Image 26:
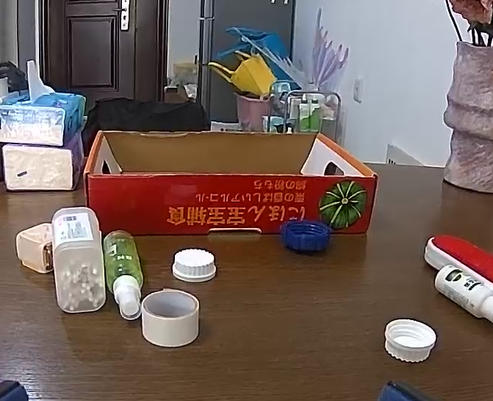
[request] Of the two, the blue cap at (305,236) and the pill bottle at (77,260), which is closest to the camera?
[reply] The pill bottle
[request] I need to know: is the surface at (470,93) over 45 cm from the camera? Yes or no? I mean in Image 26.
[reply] Yes
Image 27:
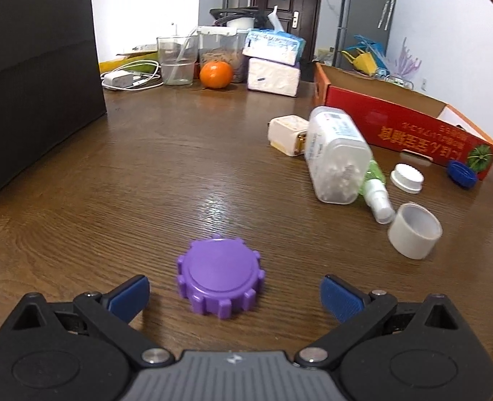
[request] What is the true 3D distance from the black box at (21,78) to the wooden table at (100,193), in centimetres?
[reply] 18.4 cm
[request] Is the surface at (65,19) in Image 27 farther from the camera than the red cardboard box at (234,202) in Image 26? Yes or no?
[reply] No
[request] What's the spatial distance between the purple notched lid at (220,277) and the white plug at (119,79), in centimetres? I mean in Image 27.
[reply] 49.7 cm
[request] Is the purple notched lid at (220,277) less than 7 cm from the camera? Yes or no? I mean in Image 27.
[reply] No
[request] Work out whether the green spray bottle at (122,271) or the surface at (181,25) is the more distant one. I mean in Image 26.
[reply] The surface at (181,25)
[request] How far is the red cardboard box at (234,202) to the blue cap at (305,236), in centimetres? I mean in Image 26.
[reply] 8.8 cm
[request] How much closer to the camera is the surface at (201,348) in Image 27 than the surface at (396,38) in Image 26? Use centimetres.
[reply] 169.1 cm
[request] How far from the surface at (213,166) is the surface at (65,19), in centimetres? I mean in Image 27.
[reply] 29.1 cm
